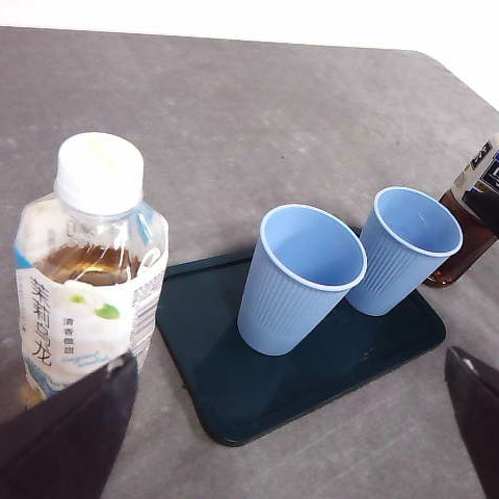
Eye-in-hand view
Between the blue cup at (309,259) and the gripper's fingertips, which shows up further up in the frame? The blue cup at (309,259).
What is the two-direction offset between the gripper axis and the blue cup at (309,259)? Right by 0.5 inches; down by 2.9 inches.
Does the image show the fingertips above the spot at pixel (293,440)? Yes.
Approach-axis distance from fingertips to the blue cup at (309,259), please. Approximately 10.2 inches.
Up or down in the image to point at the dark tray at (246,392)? Down.
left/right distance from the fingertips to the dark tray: Left by 1.4 inches.
